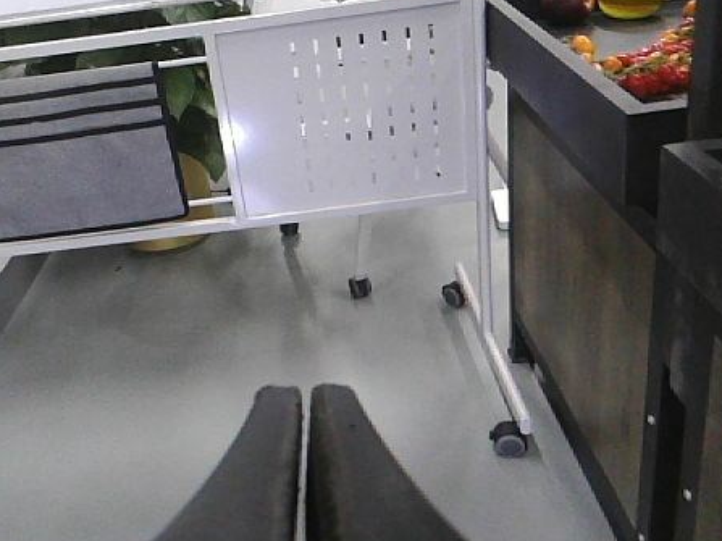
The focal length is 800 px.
So how far away from us is the wheeled white stand at <340, 125> in this picture (feet)?
4.7 feet
Depth to the spot at <721, 352>, please. [feet]
2.5 feet
Tell me how far into the scene the spot at <595, 485> sits, measured from the camera. [feet]
4.3 feet
Which one is more distant from the lens: the spot at <328, 33> or the spot at <717, 351>?
the spot at <328, 33>
What depth would a depth sensor at the camera report for the spot at <283, 519> (feet)?
0.3 feet
